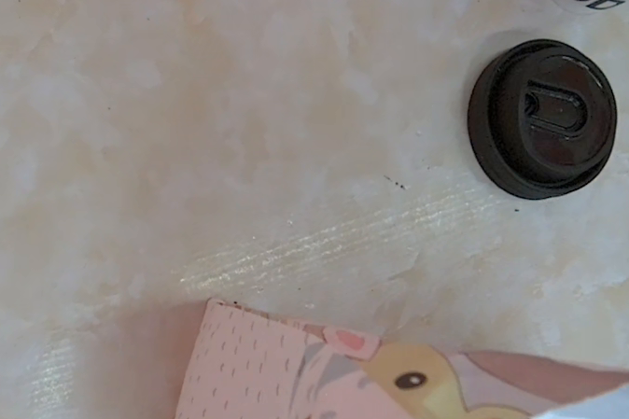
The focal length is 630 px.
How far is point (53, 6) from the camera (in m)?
0.346
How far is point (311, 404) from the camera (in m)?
0.135
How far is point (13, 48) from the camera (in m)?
0.341
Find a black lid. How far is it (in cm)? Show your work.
Position in the image: (542, 95)
Opposite edges: (521, 44), (563, 194)
Size in the image = √((563 − 521)² + (194 − 44)²) = 156 px
Actual size ≈ 8.8 cm
Distance = focal length × actual size / size in the image = 630 × 8.8 / 156 = 35.5 cm
